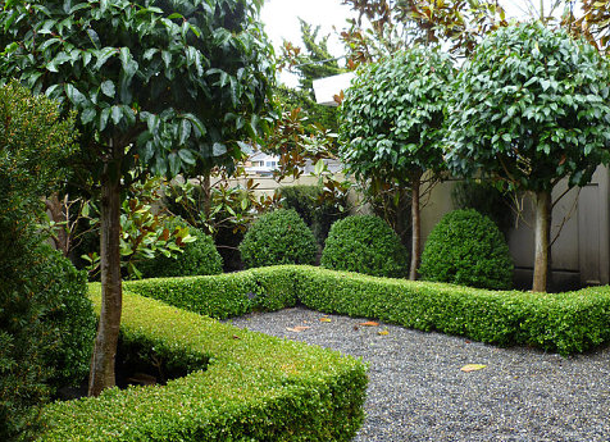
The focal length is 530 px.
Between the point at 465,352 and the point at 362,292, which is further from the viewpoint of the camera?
the point at 362,292

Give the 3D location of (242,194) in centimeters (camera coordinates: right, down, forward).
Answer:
(-103, -45, 877)

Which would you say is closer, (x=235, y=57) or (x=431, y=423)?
(x=235, y=57)

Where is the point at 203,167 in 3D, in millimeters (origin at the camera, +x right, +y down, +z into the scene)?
(-581, -307, 3021)

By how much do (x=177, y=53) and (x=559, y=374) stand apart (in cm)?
367

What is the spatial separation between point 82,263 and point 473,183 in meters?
5.51

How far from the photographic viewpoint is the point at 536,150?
497 cm

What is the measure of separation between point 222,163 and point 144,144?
0.65m

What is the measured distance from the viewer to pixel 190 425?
215 centimetres

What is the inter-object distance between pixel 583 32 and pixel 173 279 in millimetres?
5338

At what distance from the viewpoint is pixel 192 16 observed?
2.62 metres

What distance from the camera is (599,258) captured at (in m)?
6.60

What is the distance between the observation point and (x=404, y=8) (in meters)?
7.74

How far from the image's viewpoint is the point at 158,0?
258 centimetres

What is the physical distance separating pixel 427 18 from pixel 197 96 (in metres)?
5.18

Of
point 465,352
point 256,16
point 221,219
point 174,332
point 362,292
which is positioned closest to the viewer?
point 256,16

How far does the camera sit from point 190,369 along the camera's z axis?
3.24 metres

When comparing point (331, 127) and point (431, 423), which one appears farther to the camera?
point (331, 127)

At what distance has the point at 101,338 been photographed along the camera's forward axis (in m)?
3.03

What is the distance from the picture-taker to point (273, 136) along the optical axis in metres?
8.14

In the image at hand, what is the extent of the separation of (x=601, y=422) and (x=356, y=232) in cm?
385

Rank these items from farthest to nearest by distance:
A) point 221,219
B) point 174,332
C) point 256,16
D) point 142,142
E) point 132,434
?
point 221,219, point 174,332, point 256,16, point 142,142, point 132,434

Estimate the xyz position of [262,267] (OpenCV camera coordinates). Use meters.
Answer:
(-0.60, 0.64, 7.50)
